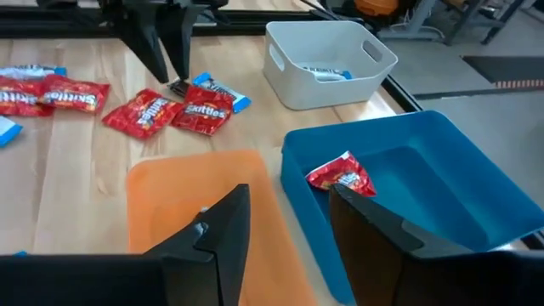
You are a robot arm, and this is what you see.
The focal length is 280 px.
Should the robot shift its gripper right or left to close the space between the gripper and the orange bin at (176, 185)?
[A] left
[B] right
[A] left
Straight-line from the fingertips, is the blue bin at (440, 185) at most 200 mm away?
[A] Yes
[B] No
[B] No
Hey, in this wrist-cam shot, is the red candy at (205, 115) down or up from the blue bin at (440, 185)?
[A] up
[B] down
[A] up
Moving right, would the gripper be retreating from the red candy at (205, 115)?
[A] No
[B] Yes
[B] Yes
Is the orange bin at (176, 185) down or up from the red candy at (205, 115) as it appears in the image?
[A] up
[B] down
[B] down
